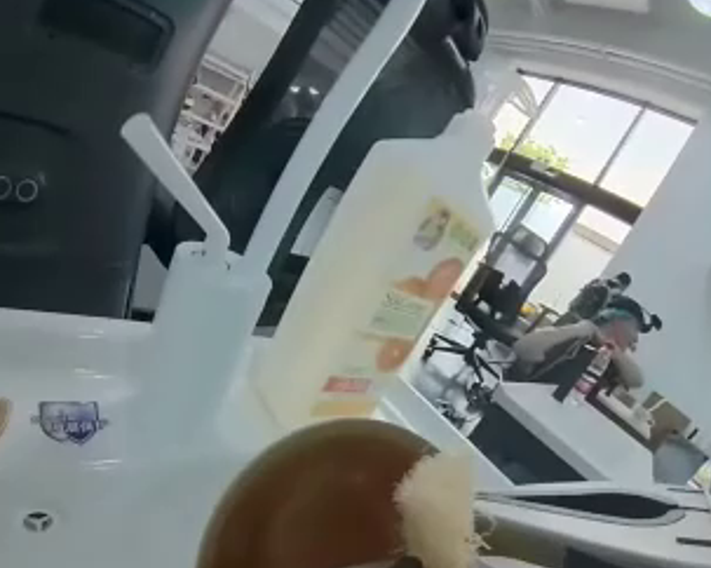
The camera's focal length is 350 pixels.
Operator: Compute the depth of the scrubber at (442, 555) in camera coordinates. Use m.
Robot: About 0.072 metres.
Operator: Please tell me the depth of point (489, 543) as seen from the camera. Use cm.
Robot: About 10.0 centimetres.
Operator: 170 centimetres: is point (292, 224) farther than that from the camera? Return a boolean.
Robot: False
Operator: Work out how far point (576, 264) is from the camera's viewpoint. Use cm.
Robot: About 446.9 centimetres.
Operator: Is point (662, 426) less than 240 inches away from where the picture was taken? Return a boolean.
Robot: True
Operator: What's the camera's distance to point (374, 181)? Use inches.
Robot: About 9.4 inches.
